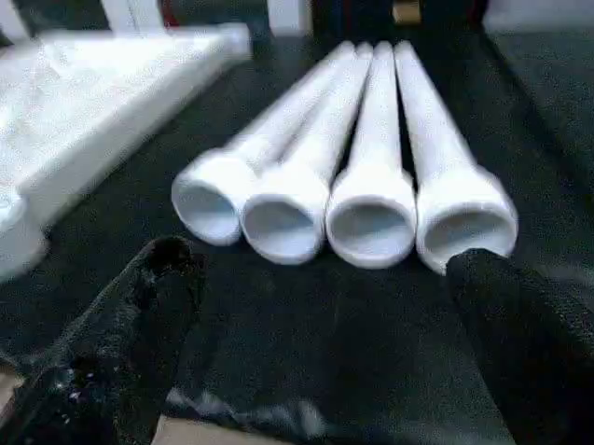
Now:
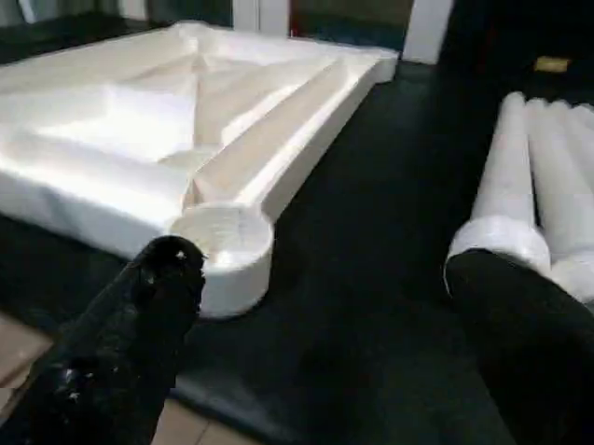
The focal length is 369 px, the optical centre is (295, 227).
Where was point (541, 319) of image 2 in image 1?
on the gripper
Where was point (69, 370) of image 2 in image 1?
on the gripper
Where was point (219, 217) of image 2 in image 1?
out of view
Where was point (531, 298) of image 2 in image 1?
on the gripper
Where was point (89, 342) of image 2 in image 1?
on the gripper
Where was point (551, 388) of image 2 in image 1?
on the gripper
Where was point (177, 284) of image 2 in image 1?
on the gripper
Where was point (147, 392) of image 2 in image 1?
on the gripper
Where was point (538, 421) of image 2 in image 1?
on the gripper
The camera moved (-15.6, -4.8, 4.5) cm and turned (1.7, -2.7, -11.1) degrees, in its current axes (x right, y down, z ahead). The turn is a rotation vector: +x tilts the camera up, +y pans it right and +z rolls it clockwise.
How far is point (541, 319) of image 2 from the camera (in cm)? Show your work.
Same point in image 1: it moves with the camera, so can't triangulate
Depth ≈ 6.6 cm
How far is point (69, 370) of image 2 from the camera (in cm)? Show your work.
Same point in image 1: it moves with the camera, so can't triangulate
Depth ≈ 5.3 cm
